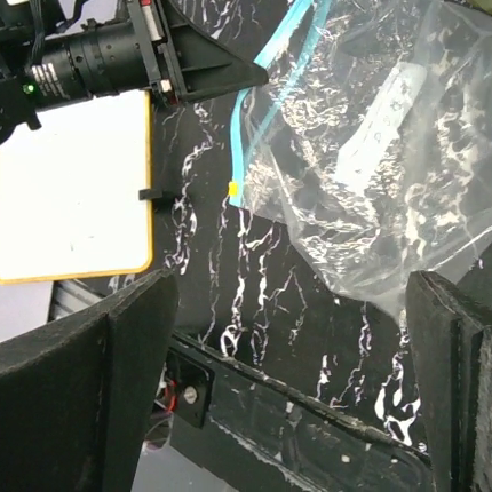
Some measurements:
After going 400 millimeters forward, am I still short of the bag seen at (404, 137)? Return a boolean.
false
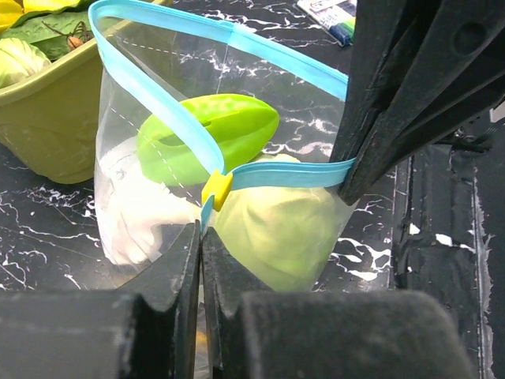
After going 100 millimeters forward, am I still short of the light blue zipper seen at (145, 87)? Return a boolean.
false
